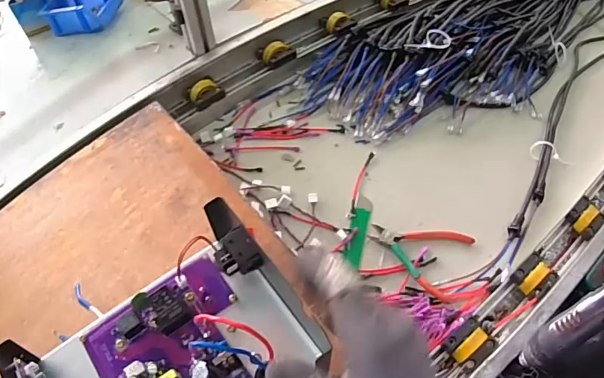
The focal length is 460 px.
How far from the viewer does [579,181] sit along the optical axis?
69.6 cm

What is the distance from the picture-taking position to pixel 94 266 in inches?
21.12

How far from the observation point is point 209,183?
0.596 meters

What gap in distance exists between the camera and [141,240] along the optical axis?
558 mm

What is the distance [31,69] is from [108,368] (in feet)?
2.272

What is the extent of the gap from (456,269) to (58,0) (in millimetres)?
904

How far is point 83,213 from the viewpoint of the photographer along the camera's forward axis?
581mm

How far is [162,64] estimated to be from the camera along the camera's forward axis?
2.400 ft

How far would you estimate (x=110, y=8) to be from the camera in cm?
78.5

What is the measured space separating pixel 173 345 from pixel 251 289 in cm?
8.2

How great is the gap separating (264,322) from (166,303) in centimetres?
8.0

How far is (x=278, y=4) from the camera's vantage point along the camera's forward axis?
813mm

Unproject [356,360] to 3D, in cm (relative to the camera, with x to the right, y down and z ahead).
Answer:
(3.3, 10.1, 25.8)

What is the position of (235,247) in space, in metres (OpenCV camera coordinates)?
(-0.050, 0.043, 0.341)

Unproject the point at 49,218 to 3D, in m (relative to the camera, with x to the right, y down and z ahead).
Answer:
(-0.356, 0.031, 0.579)

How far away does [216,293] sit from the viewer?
37.5 cm
